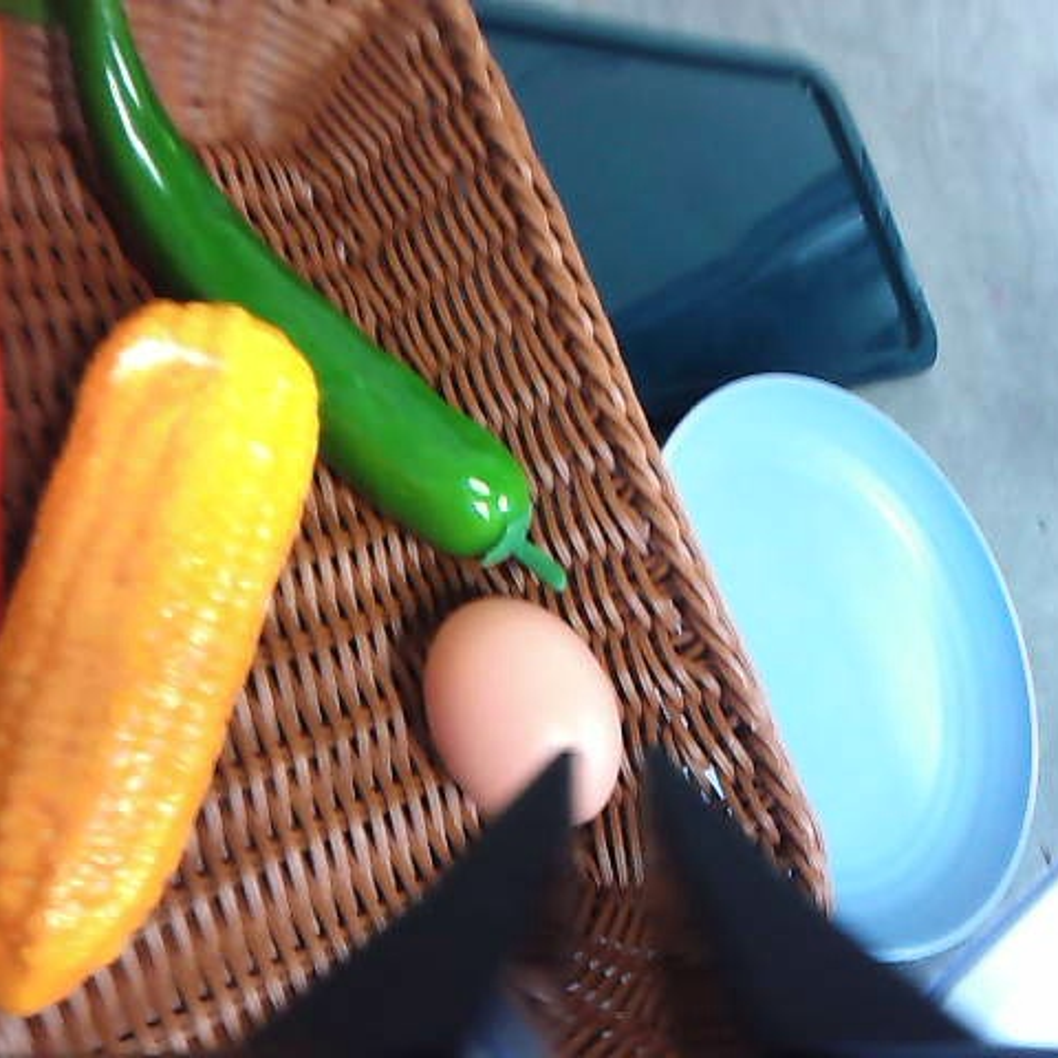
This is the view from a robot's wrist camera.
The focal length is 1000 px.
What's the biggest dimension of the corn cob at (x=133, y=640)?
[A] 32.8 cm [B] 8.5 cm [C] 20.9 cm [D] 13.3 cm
[D]
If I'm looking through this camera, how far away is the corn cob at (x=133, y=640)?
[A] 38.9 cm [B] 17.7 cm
[B]
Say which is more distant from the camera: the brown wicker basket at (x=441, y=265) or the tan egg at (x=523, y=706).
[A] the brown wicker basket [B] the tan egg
[A]
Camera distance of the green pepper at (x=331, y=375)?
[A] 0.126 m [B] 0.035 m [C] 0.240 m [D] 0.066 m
[C]
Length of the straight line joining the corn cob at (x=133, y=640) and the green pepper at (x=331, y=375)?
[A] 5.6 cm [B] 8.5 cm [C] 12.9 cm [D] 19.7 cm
[B]
